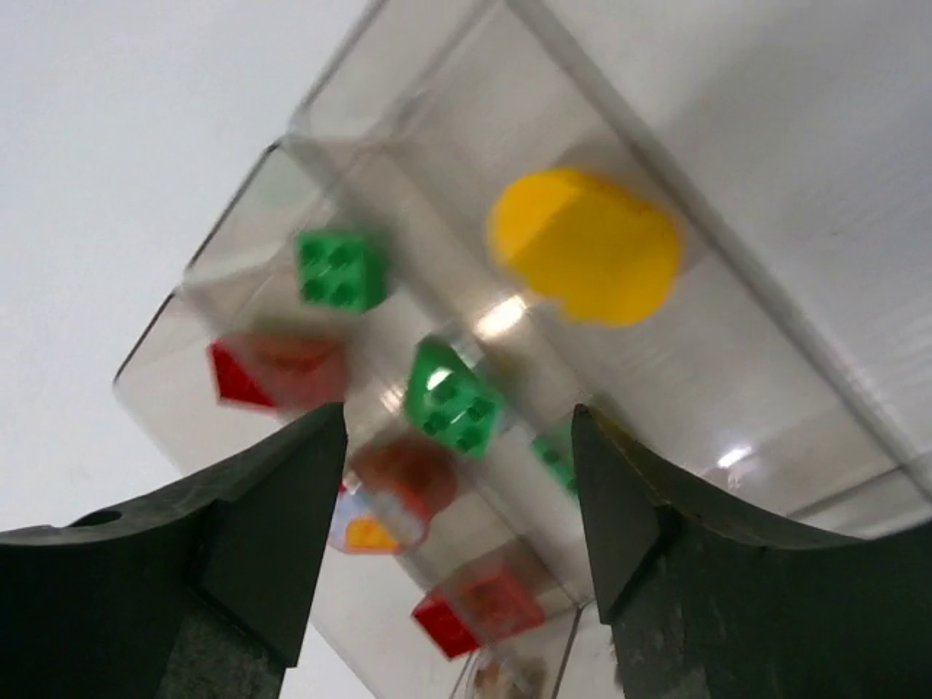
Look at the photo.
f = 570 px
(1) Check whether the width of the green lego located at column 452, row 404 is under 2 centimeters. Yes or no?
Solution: No
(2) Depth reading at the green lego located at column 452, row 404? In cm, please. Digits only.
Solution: 23.7
